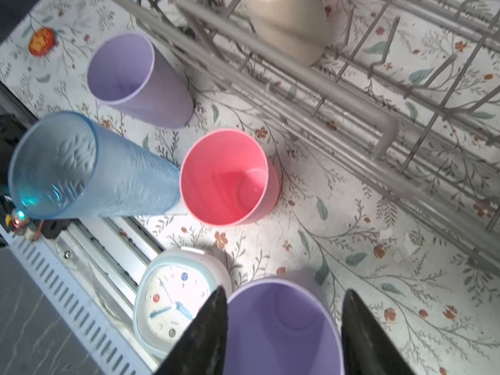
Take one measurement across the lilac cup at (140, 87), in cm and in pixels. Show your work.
True size: about 6.9 cm
Opposite edges: (127, 114), (159, 51)
Size in the image = sqrt((159 - 127)^2 + (114 - 51)^2) = 71 px
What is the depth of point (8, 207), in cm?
36.7
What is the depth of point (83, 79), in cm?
40.5
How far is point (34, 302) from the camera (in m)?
0.331
